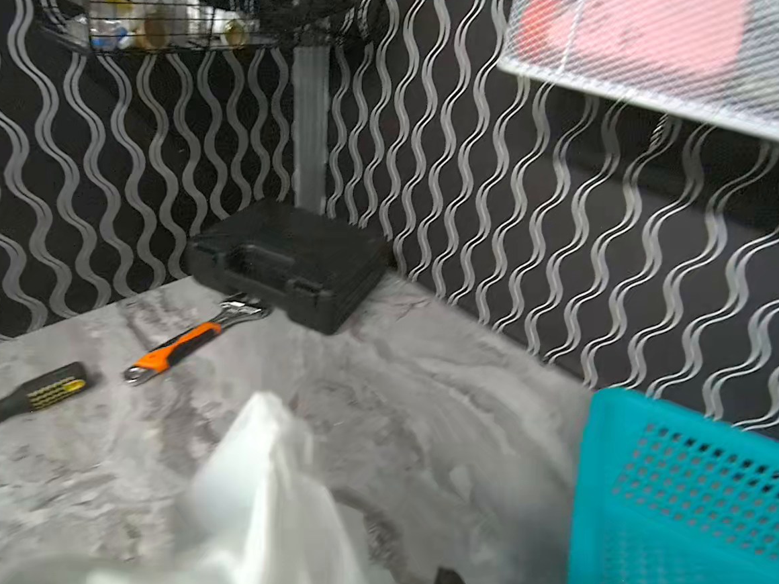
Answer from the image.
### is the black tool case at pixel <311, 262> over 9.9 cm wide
Yep

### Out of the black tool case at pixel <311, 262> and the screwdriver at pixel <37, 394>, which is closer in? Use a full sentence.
Of the black tool case at pixel <311, 262> and the screwdriver at pixel <37, 394>, the shallower in depth is the screwdriver.

